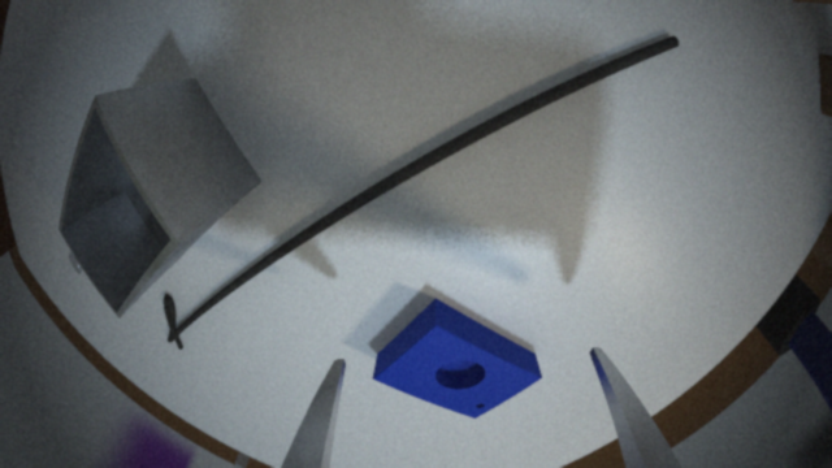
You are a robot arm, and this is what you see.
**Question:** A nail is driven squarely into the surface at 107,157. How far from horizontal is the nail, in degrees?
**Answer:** 0°

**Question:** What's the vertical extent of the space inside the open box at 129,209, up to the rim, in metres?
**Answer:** 0.047 m

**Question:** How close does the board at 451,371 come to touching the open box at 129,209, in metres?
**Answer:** 0.088 m

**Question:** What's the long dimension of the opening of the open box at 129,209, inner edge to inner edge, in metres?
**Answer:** 0.082 m

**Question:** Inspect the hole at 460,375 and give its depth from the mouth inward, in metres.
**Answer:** 0.009 m

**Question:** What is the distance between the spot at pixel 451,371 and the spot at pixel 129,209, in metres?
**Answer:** 0.195 m

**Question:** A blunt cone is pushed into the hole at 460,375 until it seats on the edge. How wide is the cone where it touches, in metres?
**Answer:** 0.024 m

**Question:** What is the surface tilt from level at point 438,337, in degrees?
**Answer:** 1°

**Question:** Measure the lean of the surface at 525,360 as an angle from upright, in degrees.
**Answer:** 0°

